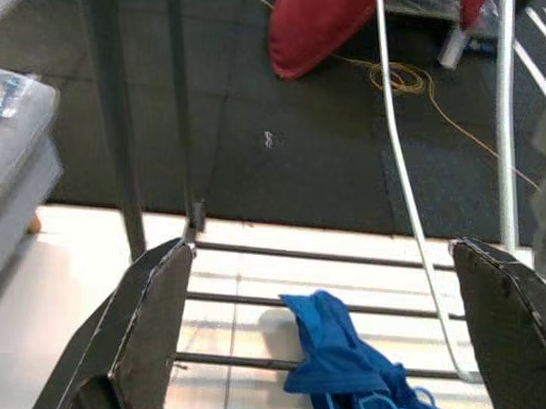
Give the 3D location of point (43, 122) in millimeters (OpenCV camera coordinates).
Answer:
(-377, -135, 723)

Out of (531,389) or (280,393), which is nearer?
(531,389)

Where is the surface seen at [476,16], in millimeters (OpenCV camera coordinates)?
(582, -540, 1209)

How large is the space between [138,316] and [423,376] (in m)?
0.766

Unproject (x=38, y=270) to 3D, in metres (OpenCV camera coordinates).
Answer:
(-0.477, 0.134, 0.902)

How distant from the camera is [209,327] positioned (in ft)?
2.835

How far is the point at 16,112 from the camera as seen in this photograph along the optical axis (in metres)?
0.679

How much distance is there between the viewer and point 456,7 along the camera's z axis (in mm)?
1422

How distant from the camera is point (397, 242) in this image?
1.042 m

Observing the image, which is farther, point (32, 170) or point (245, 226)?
point (245, 226)

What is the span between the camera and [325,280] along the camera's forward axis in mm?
959

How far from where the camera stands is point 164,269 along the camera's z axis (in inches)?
3.62

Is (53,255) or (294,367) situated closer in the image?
(294,367)

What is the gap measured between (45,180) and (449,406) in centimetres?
86.9

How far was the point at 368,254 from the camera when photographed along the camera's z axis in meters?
1.015

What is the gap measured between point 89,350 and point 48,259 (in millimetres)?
957

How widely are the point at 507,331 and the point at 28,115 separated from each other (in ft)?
2.515

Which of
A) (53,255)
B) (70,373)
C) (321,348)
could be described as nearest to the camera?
(70,373)

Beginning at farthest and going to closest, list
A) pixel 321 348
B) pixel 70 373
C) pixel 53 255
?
pixel 53 255
pixel 321 348
pixel 70 373

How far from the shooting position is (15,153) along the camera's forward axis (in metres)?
0.666

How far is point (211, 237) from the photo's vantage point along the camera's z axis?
998 mm

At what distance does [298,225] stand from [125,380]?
97.5 centimetres
